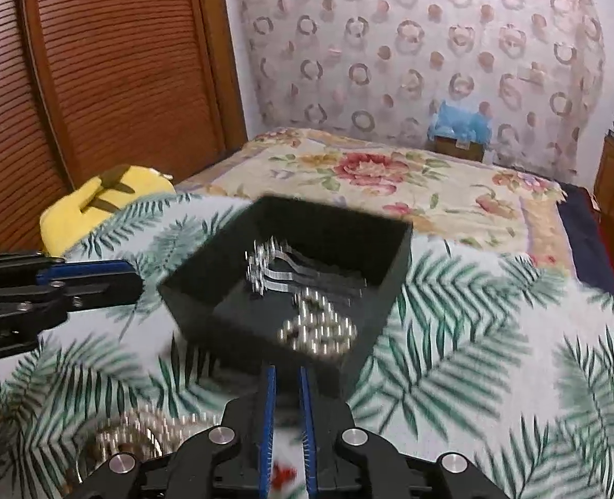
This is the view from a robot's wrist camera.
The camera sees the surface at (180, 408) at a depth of 17 centimetres.
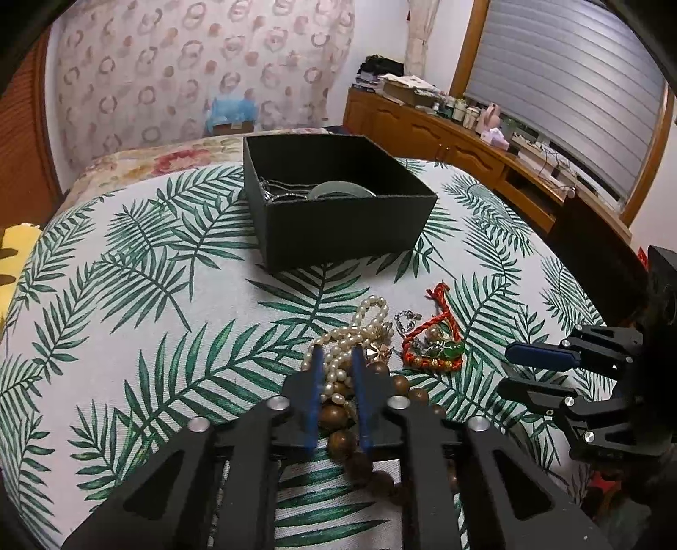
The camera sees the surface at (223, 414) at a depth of 11 centimetres.
